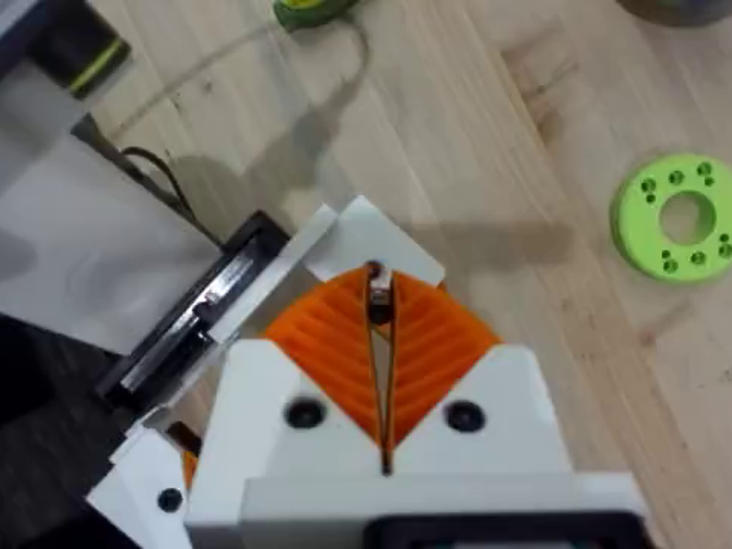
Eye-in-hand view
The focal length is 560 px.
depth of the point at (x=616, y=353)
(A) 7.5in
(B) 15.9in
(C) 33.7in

(B)

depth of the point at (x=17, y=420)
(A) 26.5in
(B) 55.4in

(B)

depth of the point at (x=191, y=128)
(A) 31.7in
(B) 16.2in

(B)

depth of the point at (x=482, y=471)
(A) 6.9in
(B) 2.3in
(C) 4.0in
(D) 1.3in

(C)

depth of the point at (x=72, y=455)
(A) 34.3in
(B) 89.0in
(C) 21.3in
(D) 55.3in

(D)

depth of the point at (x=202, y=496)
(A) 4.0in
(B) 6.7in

(A)

